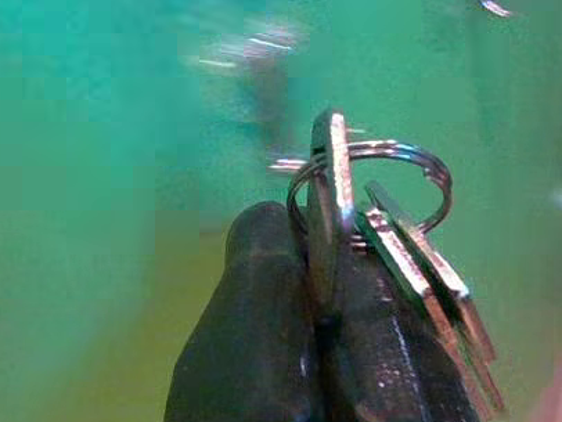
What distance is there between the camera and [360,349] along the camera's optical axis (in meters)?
0.066

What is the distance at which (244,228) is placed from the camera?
90 mm

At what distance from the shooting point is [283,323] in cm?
6.7

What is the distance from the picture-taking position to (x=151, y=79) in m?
0.108

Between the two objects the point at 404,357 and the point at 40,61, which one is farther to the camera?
the point at 40,61

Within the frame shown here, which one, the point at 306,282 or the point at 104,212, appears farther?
the point at 104,212

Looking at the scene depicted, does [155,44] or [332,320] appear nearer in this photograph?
[332,320]

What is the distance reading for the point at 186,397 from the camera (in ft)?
0.207

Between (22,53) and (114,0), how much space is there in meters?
0.020

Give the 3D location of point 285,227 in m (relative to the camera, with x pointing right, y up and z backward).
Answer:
(0.001, -0.002, -0.088)

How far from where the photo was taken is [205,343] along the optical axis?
67 mm

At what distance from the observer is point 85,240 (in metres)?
0.106

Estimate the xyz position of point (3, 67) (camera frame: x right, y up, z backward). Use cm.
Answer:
(-4.5, 2.3, -8.7)

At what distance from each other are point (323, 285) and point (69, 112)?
56 mm

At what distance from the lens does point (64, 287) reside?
10.4 cm

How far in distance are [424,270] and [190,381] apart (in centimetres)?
3.3

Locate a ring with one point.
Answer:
[417,166]

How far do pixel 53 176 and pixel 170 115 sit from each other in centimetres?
2.7
